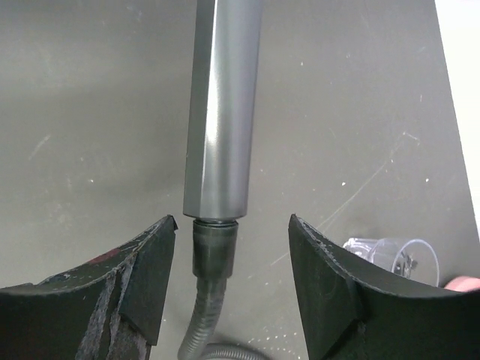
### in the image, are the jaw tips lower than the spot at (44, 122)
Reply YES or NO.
YES

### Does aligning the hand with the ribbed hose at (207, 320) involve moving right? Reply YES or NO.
NO

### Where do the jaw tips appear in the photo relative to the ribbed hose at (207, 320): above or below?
above

